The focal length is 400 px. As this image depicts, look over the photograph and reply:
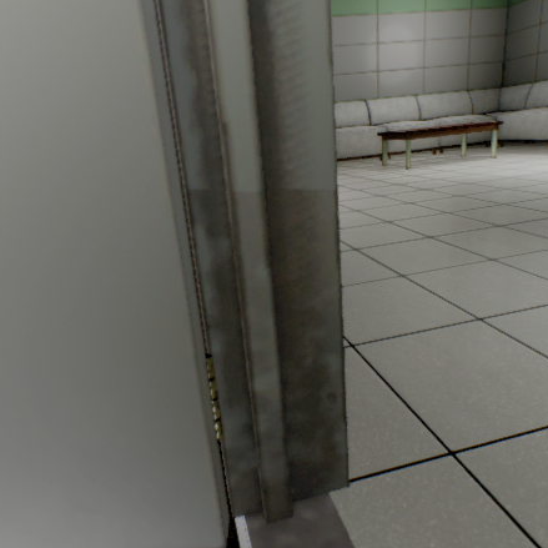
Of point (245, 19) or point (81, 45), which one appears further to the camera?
point (245, 19)

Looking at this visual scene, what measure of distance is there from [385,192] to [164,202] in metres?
3.91

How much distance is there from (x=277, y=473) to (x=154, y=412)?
281 mm

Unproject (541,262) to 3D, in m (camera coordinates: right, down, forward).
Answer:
(1.27, -0.06, 1.99)

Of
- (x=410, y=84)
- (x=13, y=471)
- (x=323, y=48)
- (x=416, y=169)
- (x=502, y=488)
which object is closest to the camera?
(x=323, y=48)

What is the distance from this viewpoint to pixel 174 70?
54cm

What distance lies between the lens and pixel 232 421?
0.76m

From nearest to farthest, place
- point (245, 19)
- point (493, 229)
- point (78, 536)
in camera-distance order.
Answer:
point (245, 19) < point (78, 536) < point (493, 229)

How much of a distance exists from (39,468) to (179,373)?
1.07ft

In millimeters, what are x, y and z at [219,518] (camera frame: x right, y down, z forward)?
(-101, 432, 737)

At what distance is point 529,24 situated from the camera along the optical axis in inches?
297

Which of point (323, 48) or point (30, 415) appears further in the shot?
point (30, 415)

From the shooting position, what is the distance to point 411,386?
118 centimetres

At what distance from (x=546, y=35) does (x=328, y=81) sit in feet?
30.2

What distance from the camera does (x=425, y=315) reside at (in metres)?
1.58

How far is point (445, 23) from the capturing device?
7641mm

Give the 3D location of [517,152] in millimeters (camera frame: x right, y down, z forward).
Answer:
(3882, -1967, 6523)

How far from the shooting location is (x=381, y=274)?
2017mm

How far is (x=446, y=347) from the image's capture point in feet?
4.45

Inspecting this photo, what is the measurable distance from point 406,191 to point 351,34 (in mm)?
4783

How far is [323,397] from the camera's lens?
0.80 meters

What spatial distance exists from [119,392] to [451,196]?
3.66 m

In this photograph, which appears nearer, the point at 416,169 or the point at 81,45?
the point at 81,45
